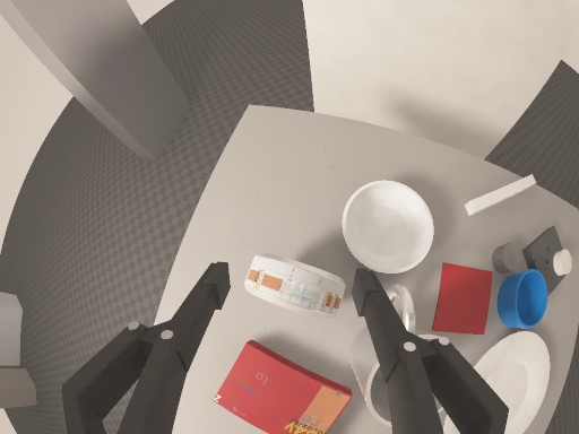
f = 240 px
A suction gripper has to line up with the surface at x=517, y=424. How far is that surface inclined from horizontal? around 16 deg
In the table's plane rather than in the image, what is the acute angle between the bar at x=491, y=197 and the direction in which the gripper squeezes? around 18 deg
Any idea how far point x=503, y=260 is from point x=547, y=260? around 11 cm
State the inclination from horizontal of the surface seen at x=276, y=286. around 10 deg
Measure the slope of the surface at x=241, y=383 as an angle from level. around 0 deg
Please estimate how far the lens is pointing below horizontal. around 69 deg
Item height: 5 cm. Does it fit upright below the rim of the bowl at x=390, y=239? no
